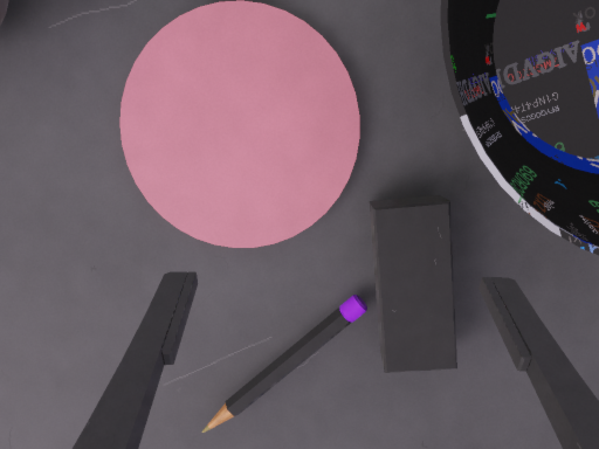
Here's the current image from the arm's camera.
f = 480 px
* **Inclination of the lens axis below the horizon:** 79 deg
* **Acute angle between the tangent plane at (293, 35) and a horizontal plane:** 0 deg
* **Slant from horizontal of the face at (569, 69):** 0 deg
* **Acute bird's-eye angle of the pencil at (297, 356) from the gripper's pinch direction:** 43 deg
